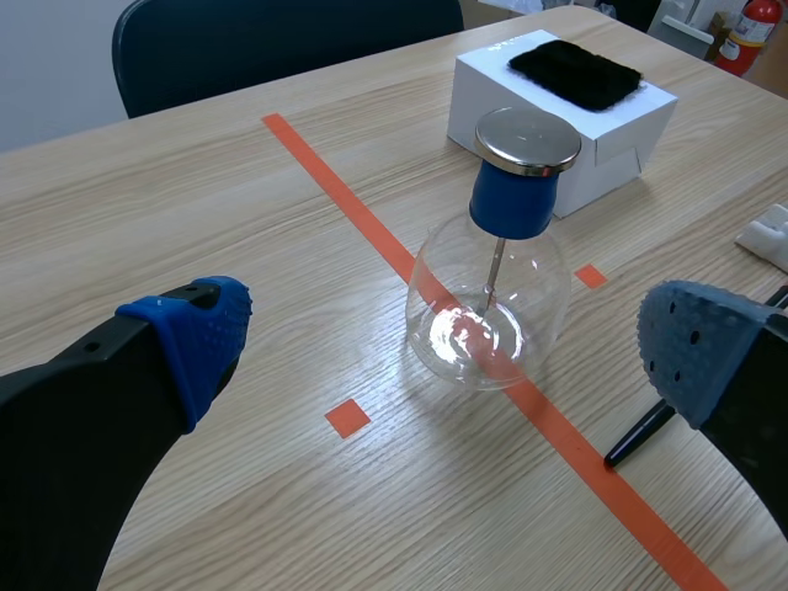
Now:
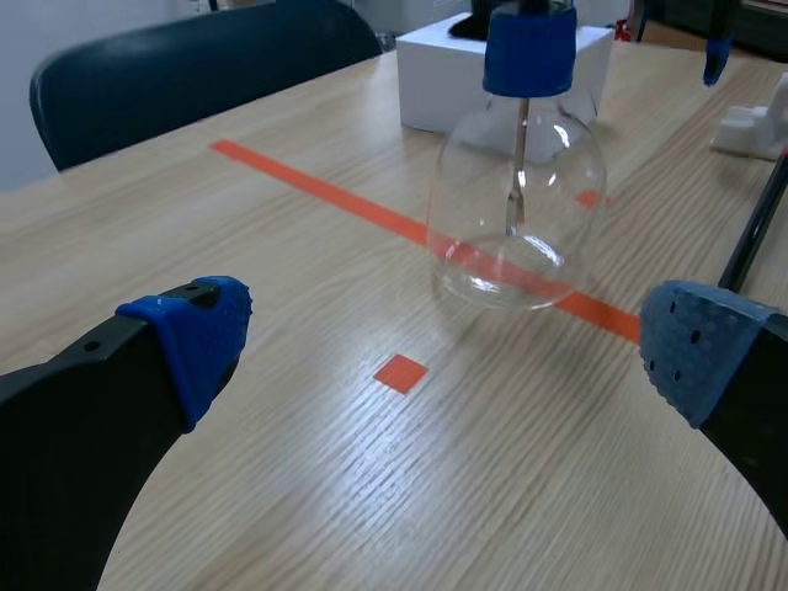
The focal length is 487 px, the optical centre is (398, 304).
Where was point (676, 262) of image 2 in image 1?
[631, 371]
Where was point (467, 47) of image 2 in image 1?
[515, 87]
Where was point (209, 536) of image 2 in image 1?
[167, 516]
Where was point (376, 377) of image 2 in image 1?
[326, 416]
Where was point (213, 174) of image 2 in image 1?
[258, 155]
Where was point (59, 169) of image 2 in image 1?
[129, 115]
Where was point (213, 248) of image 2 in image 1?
[236, 244]
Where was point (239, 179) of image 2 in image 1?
[279, 168]
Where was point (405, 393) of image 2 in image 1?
[344, 438]
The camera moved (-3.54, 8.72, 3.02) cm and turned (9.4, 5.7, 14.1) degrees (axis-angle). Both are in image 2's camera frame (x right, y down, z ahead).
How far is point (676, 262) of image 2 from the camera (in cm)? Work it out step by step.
Match in image 1: (631, 371)
Lens distortion: small
With the camera's turn undone = (631, 371) rotated by (-9.4, -5.7, -14.1) degrees = (598, 396)
Shift in y = 396 - 262 = 134 px
Pixels from centre = 396 - 304 = 92 px
Depth = (focal length * move down - pixels from centre * move ahead) / shift = (487 * 8.72 - 92 * 3.02) / 134 = (4246.64 - 277.84) / 134 = 3968.8 / 134 = 29.6 cm
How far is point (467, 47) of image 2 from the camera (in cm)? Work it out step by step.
Match in image 1: (515, 87)
Lens distortion: small
With the camera's turn undone = (515, 87) rotated by (-9.4, -5.7, -14.1) degrees = (417, 164)
Shift in y = 164 - 47 = 117 px
Pixels from centre = 164 - 304 = -140 px
Depth = (focal length * move down - pixels from centre * move ahead) / shift = (487 * 8.72 - (-140) * 3.02) / 117 = (4246.64 - (-422.8)) / 117 = 4669.44 / 117 = 39.9 cm
